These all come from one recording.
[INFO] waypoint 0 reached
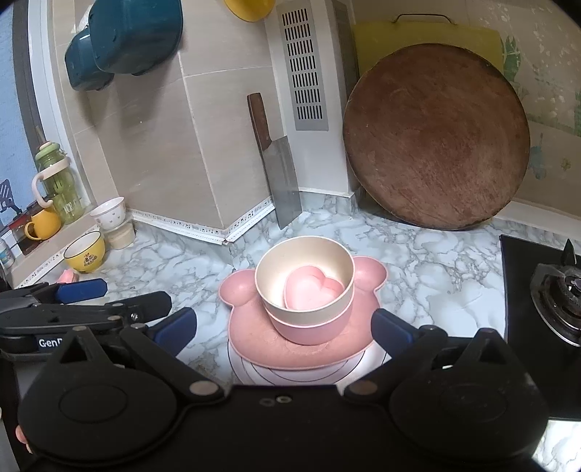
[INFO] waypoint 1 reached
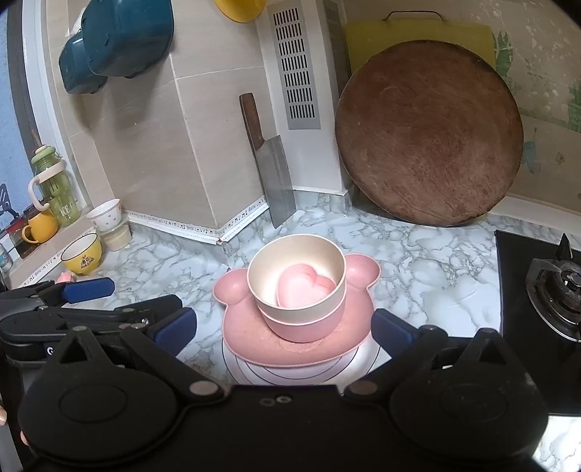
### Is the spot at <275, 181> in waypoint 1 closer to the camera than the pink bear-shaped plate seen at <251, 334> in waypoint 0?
no

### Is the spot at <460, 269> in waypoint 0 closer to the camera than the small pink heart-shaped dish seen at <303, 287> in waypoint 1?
no

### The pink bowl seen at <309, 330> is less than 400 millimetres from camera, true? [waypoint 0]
yes

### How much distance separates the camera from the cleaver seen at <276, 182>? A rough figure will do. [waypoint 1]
about 590 millimetres

